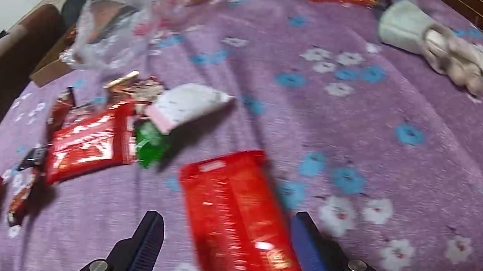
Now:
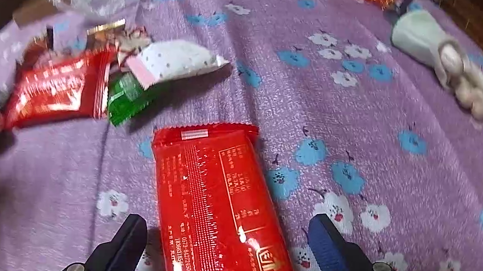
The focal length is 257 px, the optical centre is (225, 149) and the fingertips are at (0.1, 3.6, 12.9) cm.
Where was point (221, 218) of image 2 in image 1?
[239, 232]
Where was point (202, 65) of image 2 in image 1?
[210, 104]
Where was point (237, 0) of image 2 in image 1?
[234, 32]
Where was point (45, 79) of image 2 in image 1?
[76, 136]
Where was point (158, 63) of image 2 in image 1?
[173, 110]
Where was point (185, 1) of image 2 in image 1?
[187, 42]
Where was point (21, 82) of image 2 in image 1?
[55, 141]
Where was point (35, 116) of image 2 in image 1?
[72, 169]
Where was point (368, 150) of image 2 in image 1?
[366, 151]
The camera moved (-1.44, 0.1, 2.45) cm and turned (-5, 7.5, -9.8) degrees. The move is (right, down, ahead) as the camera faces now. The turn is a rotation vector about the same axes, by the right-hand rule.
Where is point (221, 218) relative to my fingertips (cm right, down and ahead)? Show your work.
Match in image 1: (239, 232)
Lens distortion: small
Corrected for the turn = (239, 232) rotated by (5, -7.5, 9.8) degrees = (193, 207)
Shift in x = 193 - 221 = -28 px
Pixels from centre = 193 - 225 = -32 px
Depth = (focal length * move right - pixels from centre * move ahead) / shift = (257 * (-1.44) - (-32) * 2.45) / (-28) = (-370.08 - (-78.4)) / (-28) = -291.68 / (-28) = 10.4 cm
Right of the camera = (x - centre x) * depth / focal length = (221 - 225) * 10.4 / 257 = -0.2 cm
Down from the camera = (y - centre y) * depth / focal length = (218 - 149) * 10.4 / 257 = 2.8 cm
Offset = (right, down, depth) - fingertips = (-0.2, 2.8, 10.4) - (0.1, 3.6, 12.9) = (-0.3, -0.8, -2.5) cm
Is that point where the fingertips would close? maybe
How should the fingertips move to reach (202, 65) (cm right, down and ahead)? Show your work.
Match in image 1: (210, 104)
Lens distortion: too large to triangulate
Depth by eye ≈ 16.7 cm
Right of the camera ≈ -1.6 cm
Down from the camera ≈ -5.7 cm
Offset = (right, down, depth) - fingertips = (-1.6, -5.7, 16.7) - (0.1, 3.6, 12.9) = (-1.7, -9.3, 3.8) cm
Is that point where the fingertips would close? no
